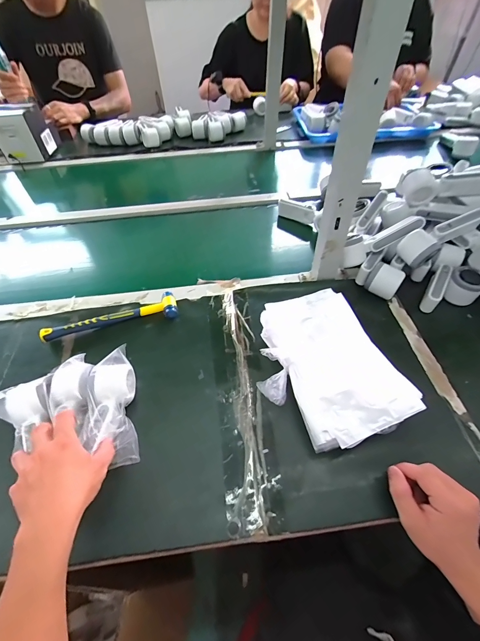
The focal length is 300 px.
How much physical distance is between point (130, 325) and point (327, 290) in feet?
1.20

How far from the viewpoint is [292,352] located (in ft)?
1.49

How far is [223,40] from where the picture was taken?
50.28 inches

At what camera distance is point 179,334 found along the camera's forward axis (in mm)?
556

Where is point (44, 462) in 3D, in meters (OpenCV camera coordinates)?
(-0.219, 0.159, 0.335)

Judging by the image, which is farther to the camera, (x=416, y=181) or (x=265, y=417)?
(x=416, y=181)

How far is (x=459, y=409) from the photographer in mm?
452

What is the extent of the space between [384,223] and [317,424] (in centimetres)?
51.0

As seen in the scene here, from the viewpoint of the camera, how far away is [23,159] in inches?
39.61

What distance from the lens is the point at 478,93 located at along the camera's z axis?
1.11 meters

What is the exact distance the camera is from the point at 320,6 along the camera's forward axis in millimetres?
1993

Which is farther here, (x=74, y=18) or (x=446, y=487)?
(x=74, y=18)

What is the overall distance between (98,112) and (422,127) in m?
1.27

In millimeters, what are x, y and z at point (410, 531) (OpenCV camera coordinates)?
(198, 245, 347)

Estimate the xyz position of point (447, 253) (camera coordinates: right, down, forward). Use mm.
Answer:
(438, -142, 630)

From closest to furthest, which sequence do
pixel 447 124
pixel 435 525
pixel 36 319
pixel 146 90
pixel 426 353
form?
1. pixel 435 525
2. pixel 426 353
3. pixel 36 319
4. pixel 447 124
5. pixel 146 90

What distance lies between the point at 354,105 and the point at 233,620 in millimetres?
1243

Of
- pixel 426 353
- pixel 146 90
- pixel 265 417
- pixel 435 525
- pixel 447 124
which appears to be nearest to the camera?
pixel 435 525

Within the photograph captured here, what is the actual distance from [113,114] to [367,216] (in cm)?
124.6

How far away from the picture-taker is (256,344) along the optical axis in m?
0.53

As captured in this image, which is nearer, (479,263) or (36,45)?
(479,263)

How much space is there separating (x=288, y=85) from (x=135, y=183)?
50.53 inches

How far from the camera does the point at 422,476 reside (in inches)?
13.94
